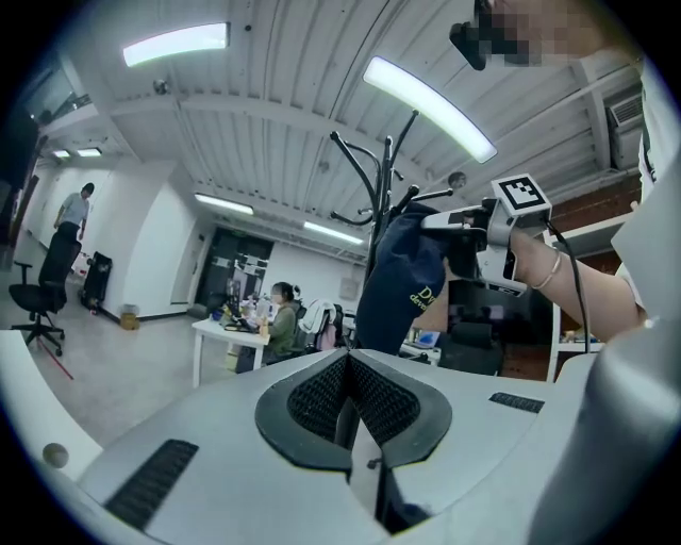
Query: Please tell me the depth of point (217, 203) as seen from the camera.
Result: about 237.0 centimeters
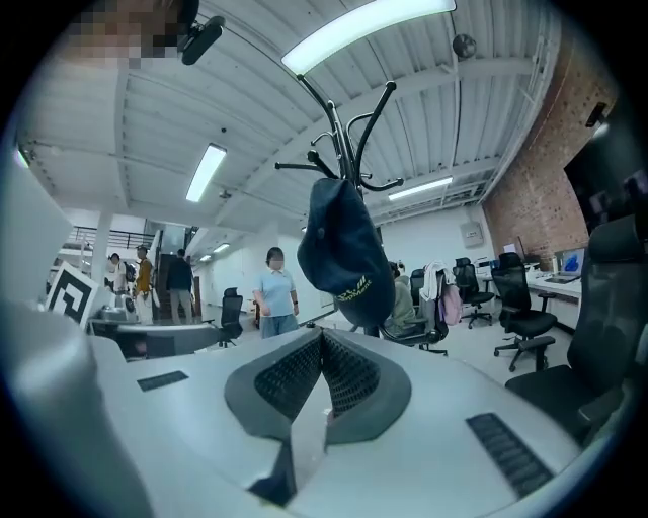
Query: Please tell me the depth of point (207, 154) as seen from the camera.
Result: about 117.0 centimeters
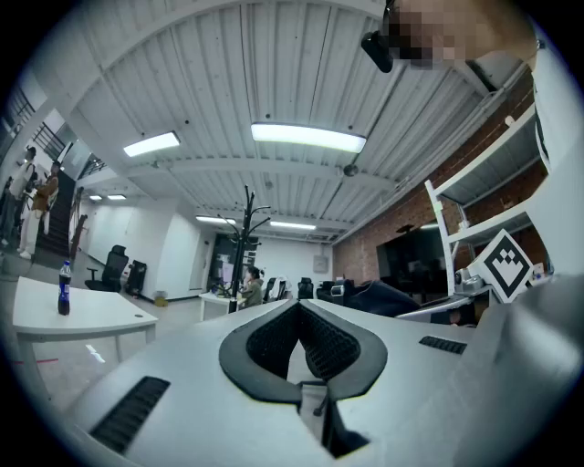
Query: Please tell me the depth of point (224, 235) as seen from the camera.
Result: about 517.9 centimeters
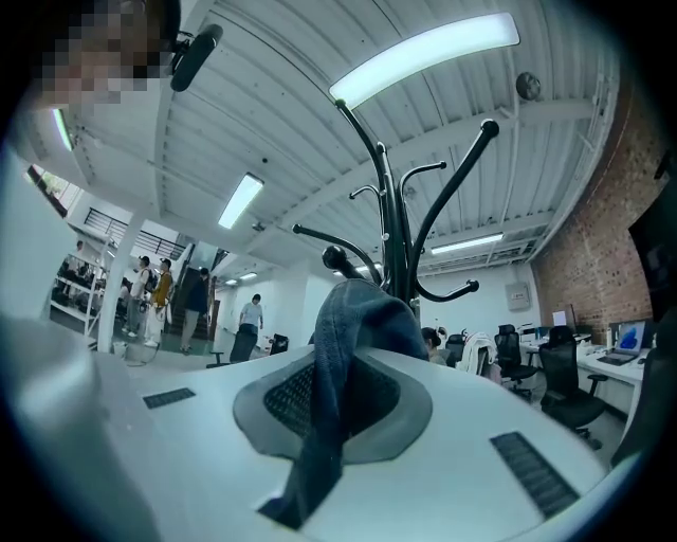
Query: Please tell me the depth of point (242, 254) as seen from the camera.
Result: about 351.8 centimeters
